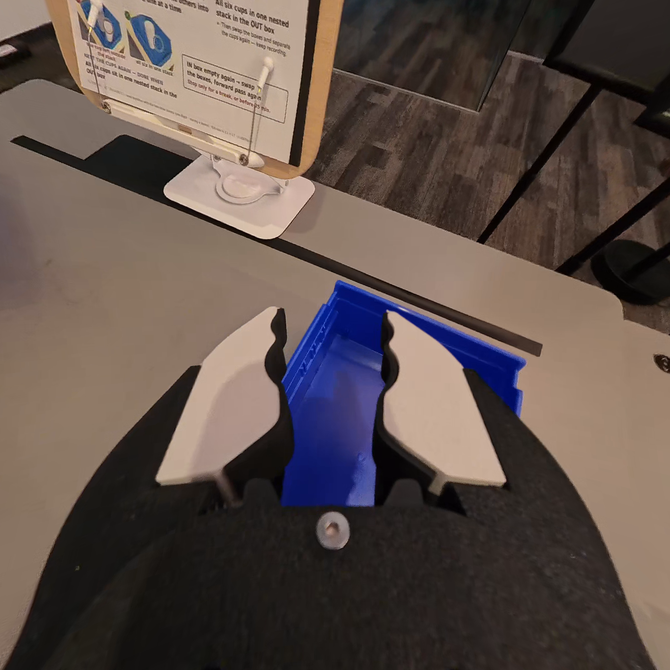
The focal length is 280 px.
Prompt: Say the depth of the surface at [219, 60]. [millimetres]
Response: 288 mm

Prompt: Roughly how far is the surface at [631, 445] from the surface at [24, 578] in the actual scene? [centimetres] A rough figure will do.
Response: 70 cm

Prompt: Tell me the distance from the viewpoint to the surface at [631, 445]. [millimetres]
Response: 378 mm

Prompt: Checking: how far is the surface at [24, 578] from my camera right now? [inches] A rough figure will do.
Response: 10 in

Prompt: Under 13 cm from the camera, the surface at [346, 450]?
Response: no

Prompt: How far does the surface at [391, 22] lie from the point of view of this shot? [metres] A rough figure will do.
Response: 2.79 m

